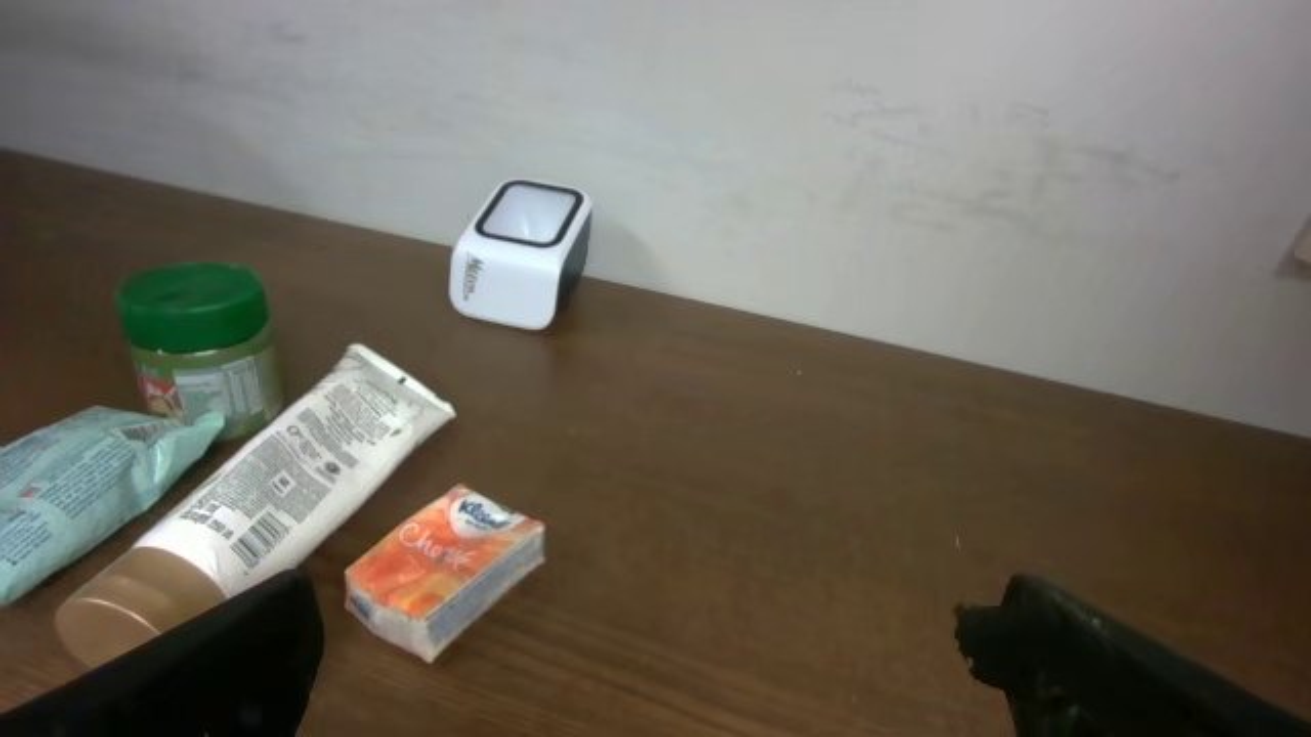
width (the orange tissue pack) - 7.6 centimetres
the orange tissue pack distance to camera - 28.5 centimetres
